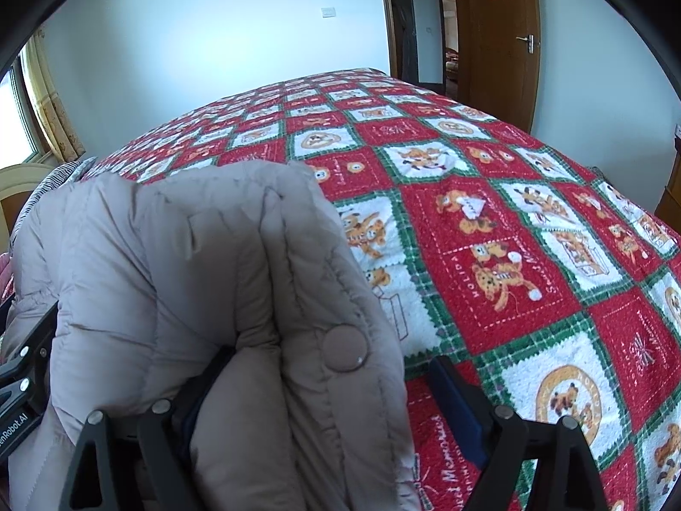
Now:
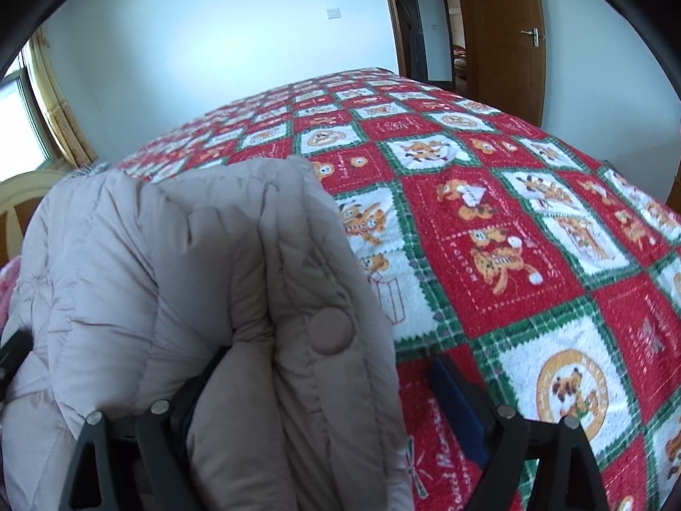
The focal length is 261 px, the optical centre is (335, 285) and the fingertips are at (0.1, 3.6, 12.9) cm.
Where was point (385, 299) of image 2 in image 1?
[387, 315]
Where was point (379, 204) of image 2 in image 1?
[378, 214]
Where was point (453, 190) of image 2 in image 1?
[452, 202]
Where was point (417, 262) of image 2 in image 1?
[418, 277]
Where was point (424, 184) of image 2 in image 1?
[423, 194]
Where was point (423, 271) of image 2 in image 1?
[425, 286]
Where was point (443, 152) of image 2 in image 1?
[441, 160]
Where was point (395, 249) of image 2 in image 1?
[396, 263]
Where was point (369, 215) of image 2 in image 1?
[368, 225]
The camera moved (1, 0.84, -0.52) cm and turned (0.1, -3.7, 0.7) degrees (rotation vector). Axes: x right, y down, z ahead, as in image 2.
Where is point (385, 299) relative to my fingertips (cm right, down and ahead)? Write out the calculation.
In image 1: (387, 315)
Lens distortion: small
Without the rotation = (387, 315) rotated by (-0.1, 3.7, -0.7) degrees = (405, 315)
Disparity in x = 405 - 385 = 20 px
Pixels from centre = 405 - 335 = 70 px
Depth = (focal length * move right - pixels from centre * move ahead) / disparity = (261 * 1 - 70 * (-0.52)) / 20 = (261 - (-36.4)) / 20 = 297.4 / 20 = 14.9 cm
Right of the camera = (x - centre x) * depth / focal length = (385 - 335) * 14.9 / 261 = 2.9 cm
Down from the camera = (y - centre y) * depth / focal length = (299 - 285) * 14.9 / 261 = 0.8 cm
Offset = (right, down, depth) - fingertips = (2.9, 0.8, 14.9) - (0.1, 3.6, 12.9) = (2.8, -2.8, 2.0) cm
Would the fingertips close on that exact spot? no
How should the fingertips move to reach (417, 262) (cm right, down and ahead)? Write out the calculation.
In image 1: (418, 277)
Lens distortion: small
Without the rotation = (418, 277) rotated by (-0.1, 3.7, -0.7) degrees = (437, 276)
Disparity in x = 437 - 417 = 20 px
Pixels from centre = 437 - 335 = 102 px
Depth = (focal length * move right - pixels from centre * move ahead) / disparity = (261 * 1 - 102 * (-0.52)) / 20 = (261 - (-53.04)) / 20 = 314.04 / 20 = 15.7 cm
Right of the camera ≈ 5.1 cm
Down from the camera ≈ -1.5 cm
Offset = (right, down, depth) - fingertips = (5.1, -1.5, 15.7) - (0.1, 3.6, 12.9) = (5.0, -5.1, 2.8) cm
Would the fingertips close on that exact spot? no
